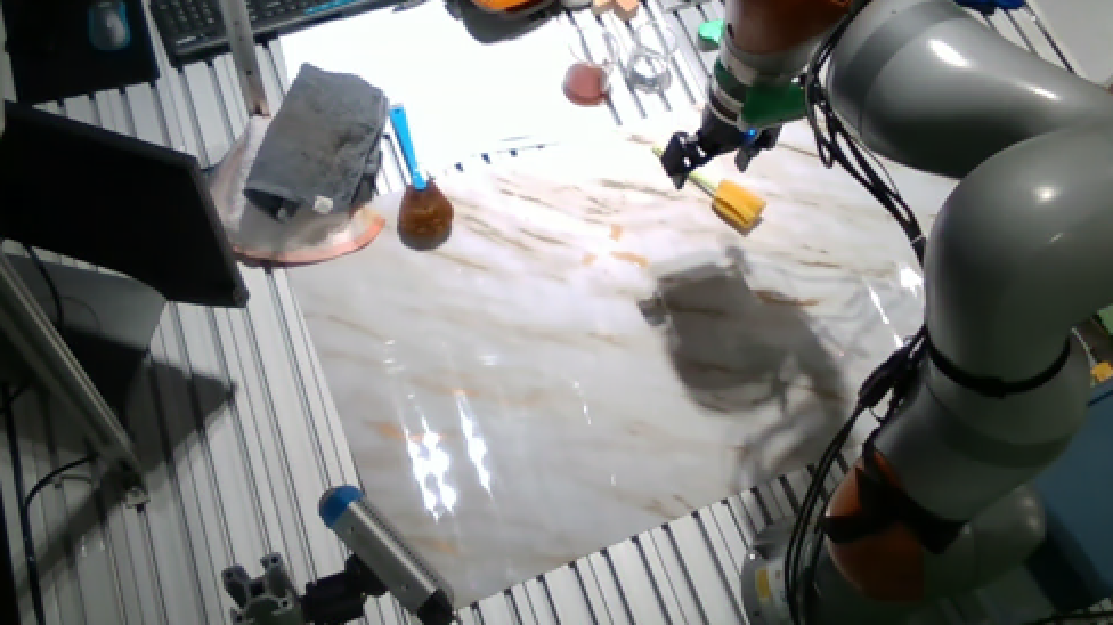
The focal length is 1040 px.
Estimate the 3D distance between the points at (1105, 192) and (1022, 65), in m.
0.157
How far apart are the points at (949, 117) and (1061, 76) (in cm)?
8.6
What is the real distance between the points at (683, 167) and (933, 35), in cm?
47.2
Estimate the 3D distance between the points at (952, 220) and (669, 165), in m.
0.557
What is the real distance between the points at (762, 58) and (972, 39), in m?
0.268
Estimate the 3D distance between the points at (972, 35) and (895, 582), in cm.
48.7
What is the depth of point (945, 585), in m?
0.947
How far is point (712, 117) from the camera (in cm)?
120.1
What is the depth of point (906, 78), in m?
0.829
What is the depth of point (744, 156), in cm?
132.3
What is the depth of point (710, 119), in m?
1.207
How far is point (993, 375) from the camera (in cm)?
78.4
